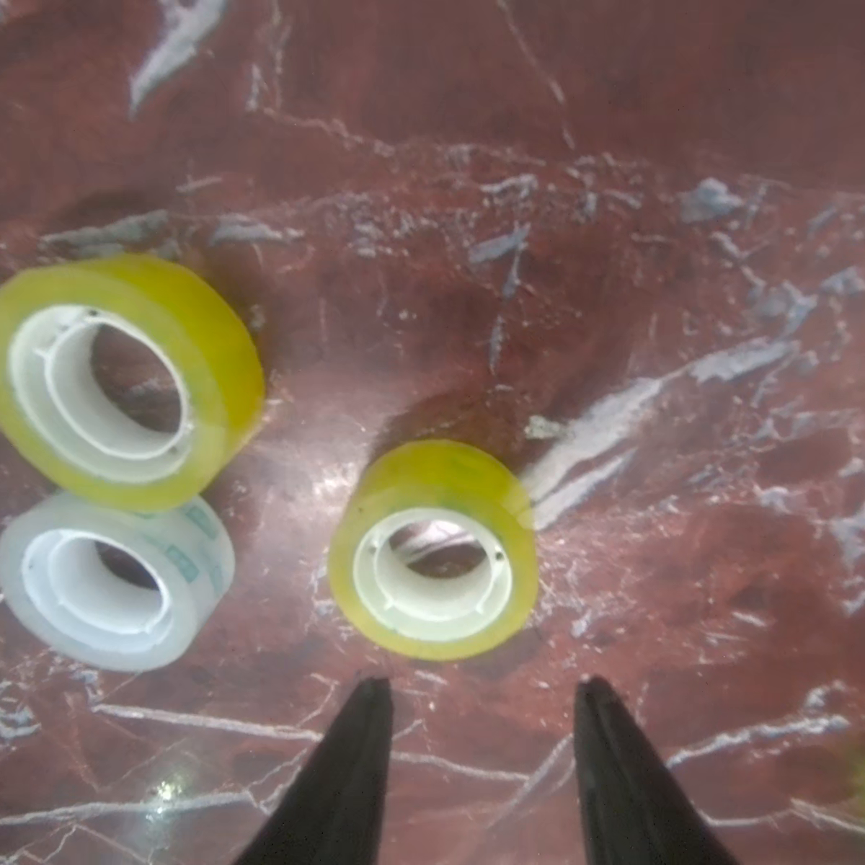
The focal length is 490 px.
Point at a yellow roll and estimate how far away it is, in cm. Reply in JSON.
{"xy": [128, 466], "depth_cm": 10.5}
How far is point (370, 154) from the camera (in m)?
0.093
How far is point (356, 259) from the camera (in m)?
0.101
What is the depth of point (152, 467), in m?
0.105
